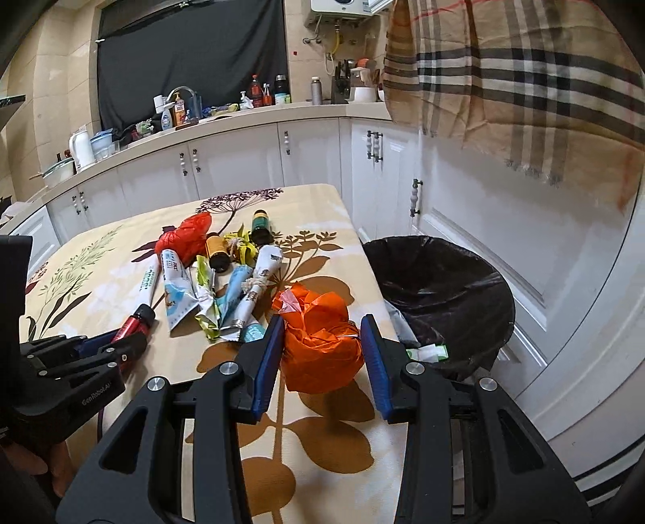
* **the black-lined bin seen at [444, 290] distance to camera:** 42 cm
* **farther from lens, the point at [193, 250] or the point at [333, 71]:** The point at [333, 71]
* **nearer of the point at [308, 62] and the point at [227, 294]:** The point at [227, 294]
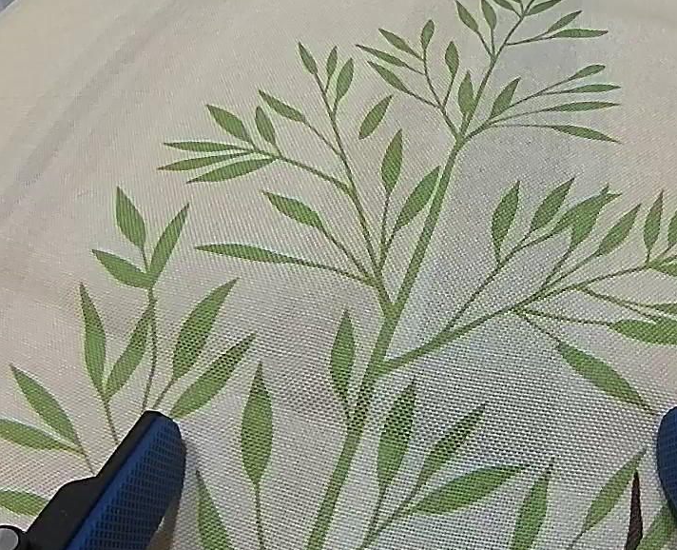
* **the point at [662, 287] distance to camera:** 12 cm
* **farther from lens, the point at [360, 403] or the point at [516, 165]:** The point at [516, 165]
* **nearer of the point at [268, 372] and the point at [644, 146]:** The point at [268, 372]
